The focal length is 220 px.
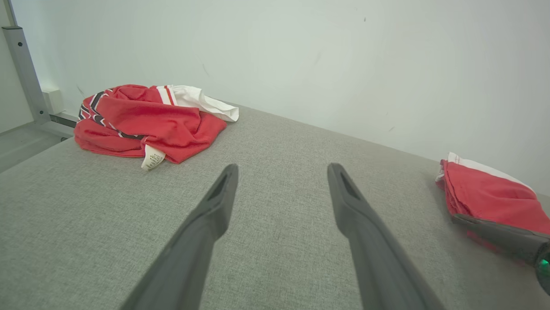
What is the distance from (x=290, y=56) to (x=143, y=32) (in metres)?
0.45

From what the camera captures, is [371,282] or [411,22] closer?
[371,282]

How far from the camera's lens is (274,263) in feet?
0.66

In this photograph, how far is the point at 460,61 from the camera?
0.54 m

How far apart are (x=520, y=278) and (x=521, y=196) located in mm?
126

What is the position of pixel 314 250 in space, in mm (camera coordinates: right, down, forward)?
(41, 98, 218)

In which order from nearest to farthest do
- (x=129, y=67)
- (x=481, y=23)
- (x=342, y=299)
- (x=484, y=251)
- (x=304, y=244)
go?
(x=342, y=299) → (x=304, y=244) → (x=484, y=251) → (x=481, y=23) → (x=129, y=67)

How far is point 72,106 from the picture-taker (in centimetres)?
81.6

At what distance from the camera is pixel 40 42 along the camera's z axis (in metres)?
0.73

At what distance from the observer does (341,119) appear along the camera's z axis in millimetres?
660

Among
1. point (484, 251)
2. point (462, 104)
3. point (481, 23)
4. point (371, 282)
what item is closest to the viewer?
point (371, 282)

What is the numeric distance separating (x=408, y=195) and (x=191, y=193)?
30.5cm

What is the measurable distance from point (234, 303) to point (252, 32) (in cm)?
62.8

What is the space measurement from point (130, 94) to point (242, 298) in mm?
290

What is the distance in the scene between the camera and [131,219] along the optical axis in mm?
214

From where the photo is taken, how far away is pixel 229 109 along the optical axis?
414mm

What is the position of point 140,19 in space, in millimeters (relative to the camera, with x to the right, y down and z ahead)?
(-391, -395, 639)

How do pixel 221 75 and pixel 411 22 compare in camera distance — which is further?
pixel 221 75

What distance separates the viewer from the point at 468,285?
21.3 centimetres

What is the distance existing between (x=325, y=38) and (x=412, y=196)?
0.46 m

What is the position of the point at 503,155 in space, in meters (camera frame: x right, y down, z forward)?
(0.688, 0.000, 0.611)

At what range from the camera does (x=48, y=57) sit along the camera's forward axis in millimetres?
745

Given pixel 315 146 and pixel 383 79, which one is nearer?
pixel 315 146
